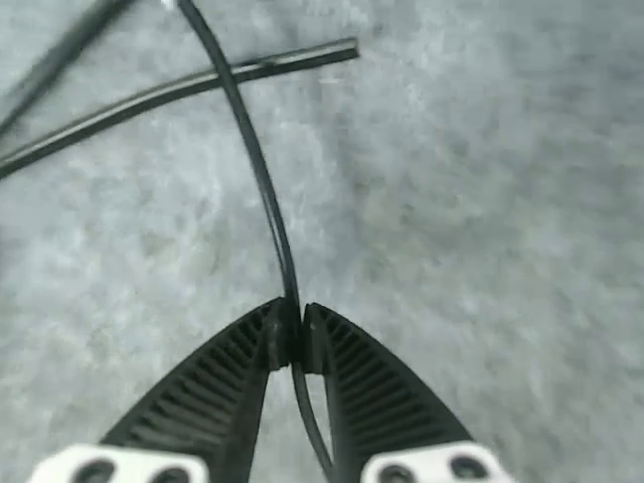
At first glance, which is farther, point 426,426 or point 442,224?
point 442,224

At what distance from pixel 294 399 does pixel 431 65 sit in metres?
0.126

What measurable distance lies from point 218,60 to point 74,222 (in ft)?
0.232

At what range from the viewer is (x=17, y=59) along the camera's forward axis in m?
0.128

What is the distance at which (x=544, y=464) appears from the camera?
188mm

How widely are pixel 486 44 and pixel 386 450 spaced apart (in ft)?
0.352

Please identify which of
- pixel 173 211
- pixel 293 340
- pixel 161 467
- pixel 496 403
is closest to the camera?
pixel 161 467

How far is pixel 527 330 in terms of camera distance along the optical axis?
16.3cm

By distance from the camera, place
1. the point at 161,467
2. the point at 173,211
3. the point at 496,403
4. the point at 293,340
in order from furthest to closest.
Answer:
the point at 496,403
the point at 173,211
the point at 293,340
the point at 161,467

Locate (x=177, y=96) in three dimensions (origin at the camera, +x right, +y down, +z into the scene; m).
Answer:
(-0.040, -0.041, 0.132)

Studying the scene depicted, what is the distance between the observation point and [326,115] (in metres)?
0.134

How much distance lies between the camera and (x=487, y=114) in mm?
134

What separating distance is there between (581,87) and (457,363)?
0.329 feet

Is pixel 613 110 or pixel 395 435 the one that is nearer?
pixel 395 435

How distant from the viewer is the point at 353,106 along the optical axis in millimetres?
133

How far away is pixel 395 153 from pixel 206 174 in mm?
59

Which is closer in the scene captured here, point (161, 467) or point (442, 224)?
point (161, 467)

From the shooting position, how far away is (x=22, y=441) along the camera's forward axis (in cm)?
18.3

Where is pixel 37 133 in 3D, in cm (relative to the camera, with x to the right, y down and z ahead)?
(-8.3, -3.1, 13.6)

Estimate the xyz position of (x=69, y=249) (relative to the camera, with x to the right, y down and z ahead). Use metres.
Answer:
(-0.081, 0.004, 0.151)

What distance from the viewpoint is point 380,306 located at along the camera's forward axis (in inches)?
6.29

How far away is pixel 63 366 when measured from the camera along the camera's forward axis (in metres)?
0.169

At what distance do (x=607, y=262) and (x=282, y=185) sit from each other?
111 mm
